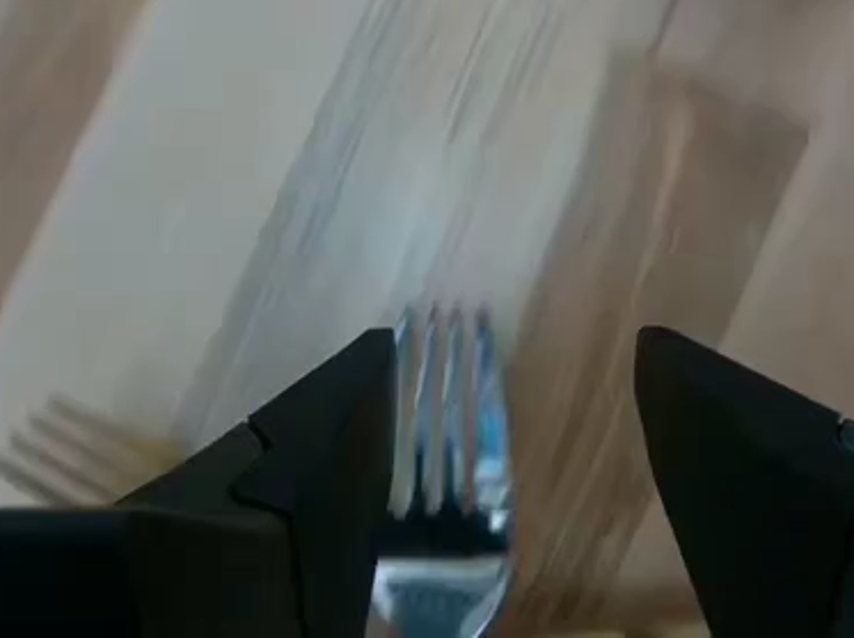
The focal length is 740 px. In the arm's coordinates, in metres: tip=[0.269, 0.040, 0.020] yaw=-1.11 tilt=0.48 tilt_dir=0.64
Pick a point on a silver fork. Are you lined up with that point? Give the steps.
Silver fork: pixel (447, 481)
Spot straight below the gripper: (519, 355)
Offset right in the image ≈ -0.013 m
Offset up in the image ≈ -0.022 m
Image right, in the arm's axes = (cos(yaw), sin(yaw)) = (cos(-1.11), sin(-1.11)) = (0.445, -0.896)
Image up, in the arm's axes = (-sin(yaw), cos(yaw)) = (0.896, 0.445)
Move = offset right × image right + offset up × image up = -0.013 × (0.445, -0.896) + (-0.022) × (0.896, 0.445) = (-0.025, 0.002) m
Target = tip + move = (0.269, 0.040) + (-0.025, 0.002) = (0.244, 0.042) m
Length of the move = √((-0.025)² + 0.002²) = 0.025 m
Lined up (within 0.02 m)? 0.025 ≥ 0.02, so no
